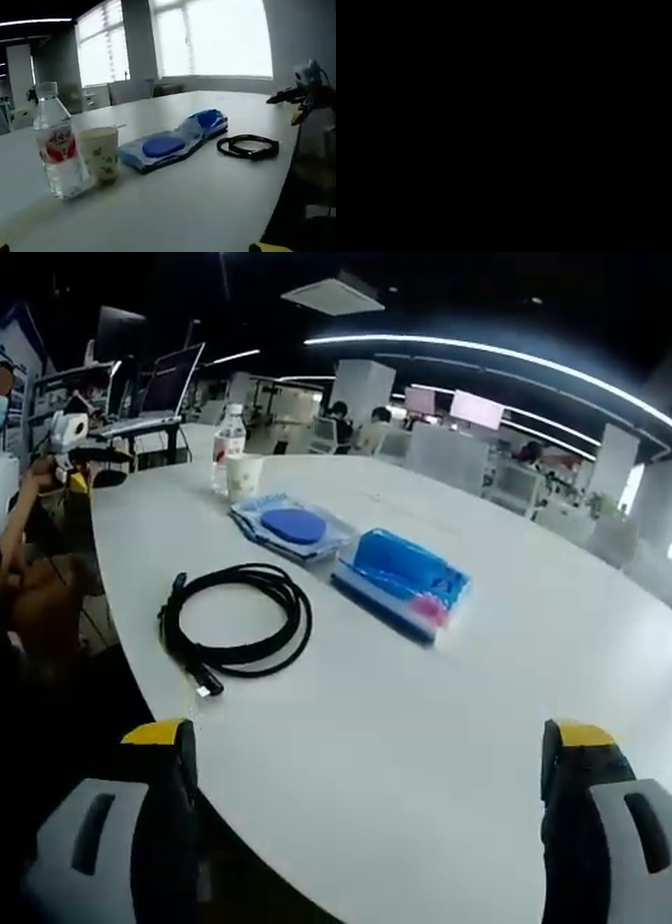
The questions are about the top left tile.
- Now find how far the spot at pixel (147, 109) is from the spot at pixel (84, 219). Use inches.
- 35.3 in
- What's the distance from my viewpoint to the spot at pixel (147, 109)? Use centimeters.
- 110.6 cm
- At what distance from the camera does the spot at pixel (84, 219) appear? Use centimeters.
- 23.4 cm
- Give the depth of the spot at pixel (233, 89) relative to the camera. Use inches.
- 100.4 in
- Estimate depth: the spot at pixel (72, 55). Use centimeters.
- 455.0 cm
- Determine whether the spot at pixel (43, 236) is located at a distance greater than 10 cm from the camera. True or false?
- true
